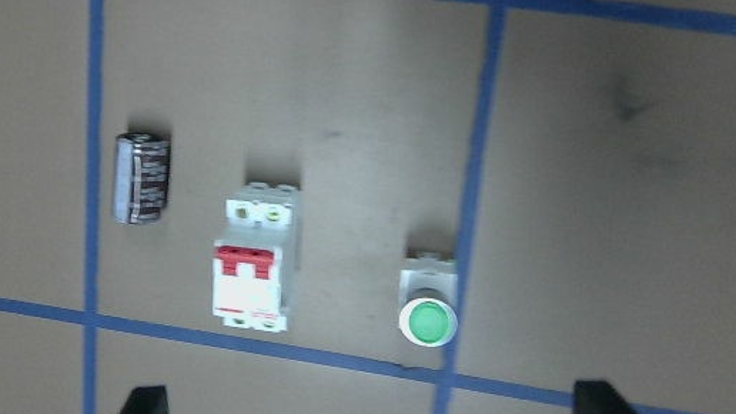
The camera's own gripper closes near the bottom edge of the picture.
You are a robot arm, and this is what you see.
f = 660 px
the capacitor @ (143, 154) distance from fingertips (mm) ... 288
